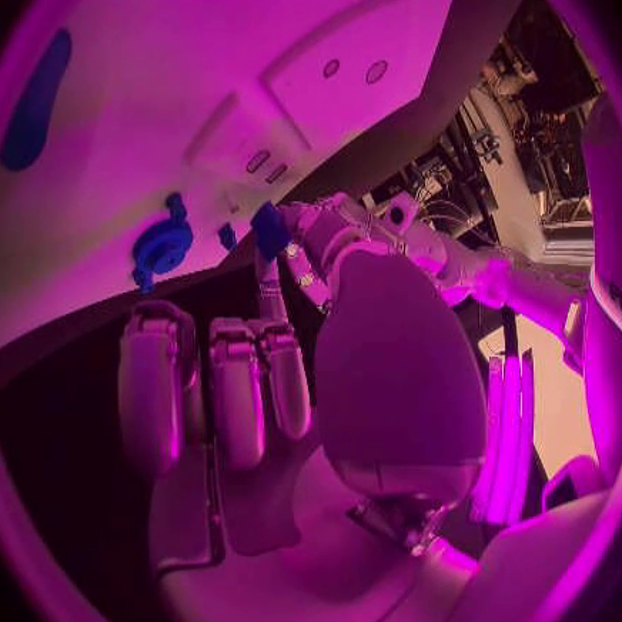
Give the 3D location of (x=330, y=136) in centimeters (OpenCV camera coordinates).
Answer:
(2.1, -15.0, 17.2)

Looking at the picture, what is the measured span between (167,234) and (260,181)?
0.10 m

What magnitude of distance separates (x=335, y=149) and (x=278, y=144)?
102 millimetres

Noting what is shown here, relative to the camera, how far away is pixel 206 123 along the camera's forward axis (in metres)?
0.09

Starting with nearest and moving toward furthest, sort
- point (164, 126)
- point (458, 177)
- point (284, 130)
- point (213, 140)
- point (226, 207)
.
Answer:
point (164, 126) < point (213, 140) < point (284, 130) < point (226, 207) < point (458, 177)

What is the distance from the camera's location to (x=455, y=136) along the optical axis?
36.3 cm

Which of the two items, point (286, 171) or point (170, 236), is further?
point (286, 171)

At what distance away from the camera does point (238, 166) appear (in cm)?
13.5

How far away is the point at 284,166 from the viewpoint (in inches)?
6.98

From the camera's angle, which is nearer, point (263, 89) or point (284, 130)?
point (263, 89)

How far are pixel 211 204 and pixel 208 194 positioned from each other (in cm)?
1.7

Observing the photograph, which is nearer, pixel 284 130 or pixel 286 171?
pixel 284 130

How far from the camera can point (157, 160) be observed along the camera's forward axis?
85 mm

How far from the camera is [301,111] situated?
11.7 centimetres

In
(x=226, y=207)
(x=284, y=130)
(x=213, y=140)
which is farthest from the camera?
(x=226, y=207)

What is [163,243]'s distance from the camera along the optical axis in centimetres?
14.1

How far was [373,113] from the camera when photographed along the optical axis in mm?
166

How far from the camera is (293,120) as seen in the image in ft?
0.40

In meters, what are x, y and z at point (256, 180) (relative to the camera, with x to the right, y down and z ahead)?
(-0.055, -0.103, 0.169)

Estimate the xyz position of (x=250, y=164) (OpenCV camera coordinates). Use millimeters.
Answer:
(-53, -101, 143)

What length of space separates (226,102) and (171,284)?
26.0 cm

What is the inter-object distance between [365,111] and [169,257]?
0.24 m

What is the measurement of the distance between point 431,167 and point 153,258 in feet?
4.81
